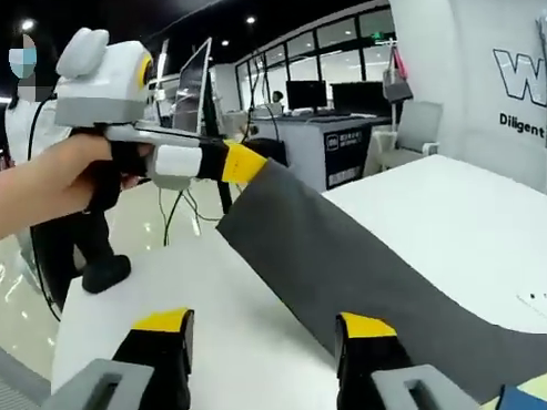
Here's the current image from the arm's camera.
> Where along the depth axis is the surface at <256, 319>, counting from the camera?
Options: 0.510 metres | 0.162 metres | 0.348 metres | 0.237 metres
0.237 metres
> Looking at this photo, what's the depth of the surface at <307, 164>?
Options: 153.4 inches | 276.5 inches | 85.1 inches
85.1 inches
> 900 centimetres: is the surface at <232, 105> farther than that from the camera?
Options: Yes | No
No
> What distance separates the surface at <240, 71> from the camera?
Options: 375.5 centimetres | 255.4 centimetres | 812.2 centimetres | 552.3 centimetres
552.3 centimetres
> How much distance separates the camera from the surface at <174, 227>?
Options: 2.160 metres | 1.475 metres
2.160 metres
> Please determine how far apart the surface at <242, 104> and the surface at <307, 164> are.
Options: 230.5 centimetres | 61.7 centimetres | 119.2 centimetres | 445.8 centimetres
445.8 centimetres
